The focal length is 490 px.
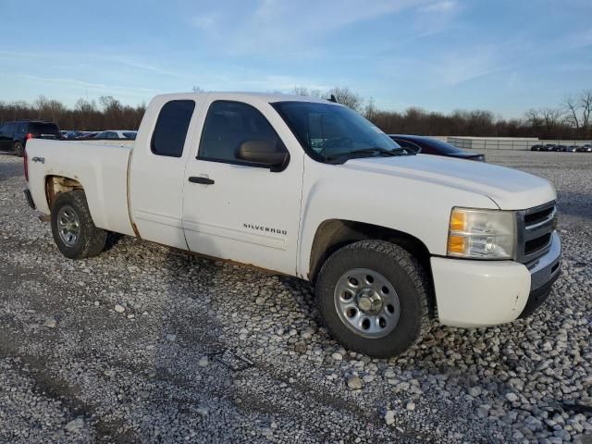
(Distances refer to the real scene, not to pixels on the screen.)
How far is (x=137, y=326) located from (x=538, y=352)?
10.8 feet

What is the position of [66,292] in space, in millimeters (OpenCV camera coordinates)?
(-2329, 717, 4977)

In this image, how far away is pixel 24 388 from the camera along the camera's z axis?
127 inches

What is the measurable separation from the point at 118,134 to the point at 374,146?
2051 centimetres

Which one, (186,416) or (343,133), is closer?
(186,416)

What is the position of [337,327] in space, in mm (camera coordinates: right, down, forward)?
(319, 820, 3805)

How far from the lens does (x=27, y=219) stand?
8.69 meters

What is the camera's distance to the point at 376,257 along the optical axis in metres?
3.52

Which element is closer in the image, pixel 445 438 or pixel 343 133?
pixel 445 438

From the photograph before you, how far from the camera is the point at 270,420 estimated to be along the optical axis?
9.63ft

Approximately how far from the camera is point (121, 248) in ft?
21.6

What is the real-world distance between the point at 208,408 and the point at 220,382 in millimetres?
314

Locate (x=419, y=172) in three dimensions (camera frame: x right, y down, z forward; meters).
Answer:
(0.91, -0.36, 3.62)

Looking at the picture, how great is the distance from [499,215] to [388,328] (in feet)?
3.66

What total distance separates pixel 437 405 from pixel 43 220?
18.2 ft

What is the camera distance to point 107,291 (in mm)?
5023

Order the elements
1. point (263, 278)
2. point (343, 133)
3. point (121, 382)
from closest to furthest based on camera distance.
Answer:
point (121, 382) → point (343, 133) → point (263, 278)

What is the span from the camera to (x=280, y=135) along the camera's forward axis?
409cm

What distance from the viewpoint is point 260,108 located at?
4.29 metres

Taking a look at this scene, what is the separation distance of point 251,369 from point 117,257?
3345mm

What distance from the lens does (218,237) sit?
14.5 feet

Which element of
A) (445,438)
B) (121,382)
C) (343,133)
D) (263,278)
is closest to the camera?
(445,438)

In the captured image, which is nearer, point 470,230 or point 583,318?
point 470,230
